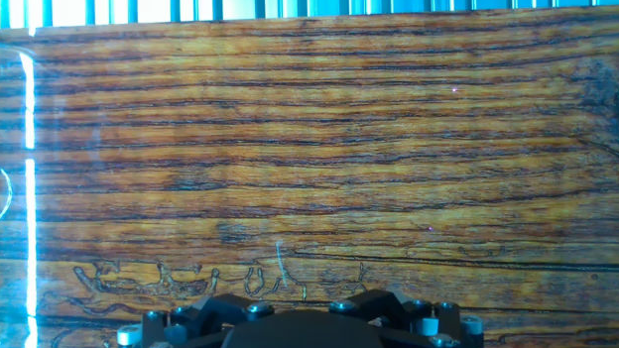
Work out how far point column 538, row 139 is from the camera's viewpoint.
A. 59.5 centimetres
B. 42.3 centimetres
B

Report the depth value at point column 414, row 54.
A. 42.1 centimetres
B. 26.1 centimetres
A

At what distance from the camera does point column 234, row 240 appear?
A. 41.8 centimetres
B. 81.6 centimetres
A

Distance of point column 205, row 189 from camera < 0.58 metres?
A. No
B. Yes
B

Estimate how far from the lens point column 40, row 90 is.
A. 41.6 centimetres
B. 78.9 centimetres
A

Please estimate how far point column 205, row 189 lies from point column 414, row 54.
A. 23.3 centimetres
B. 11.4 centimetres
A

